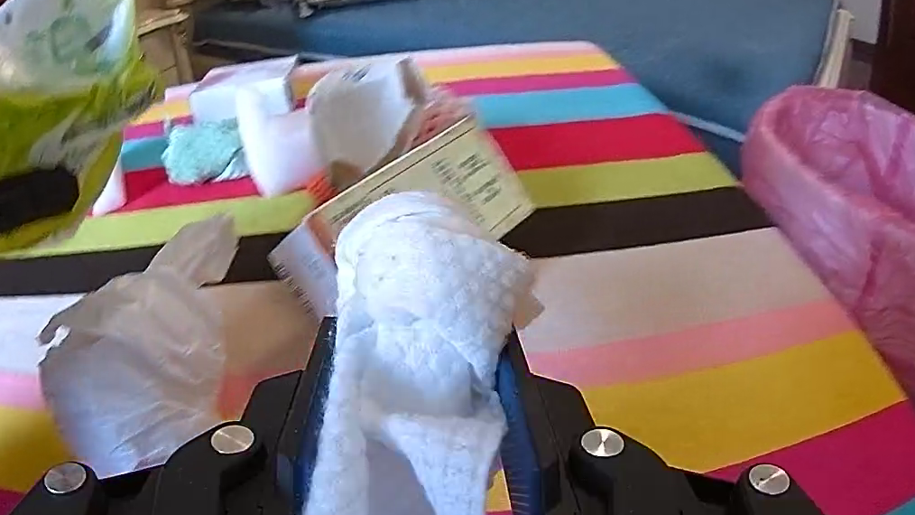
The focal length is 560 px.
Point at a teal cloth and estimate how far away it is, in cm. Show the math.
Position in the image: (203, 155)
Edges: (197, 121), (207, 183)
Apparent span = √((207 - 197)² + (183 - 121)²) = 63 px
Real span ≈ 4.4 cm
Distance = focal length · real span / apparent span = 560 · 4.4 / 63 = 39.1 cm
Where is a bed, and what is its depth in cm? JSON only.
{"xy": [591, 11], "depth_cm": 123.0}
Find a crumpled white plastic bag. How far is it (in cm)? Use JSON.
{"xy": [140, 354], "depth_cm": 16.5}
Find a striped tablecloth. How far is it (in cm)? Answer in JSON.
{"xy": [681, 372], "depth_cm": 19.5}
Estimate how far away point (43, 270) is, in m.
0.30
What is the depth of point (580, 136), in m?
0.38
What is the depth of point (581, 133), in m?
0.38
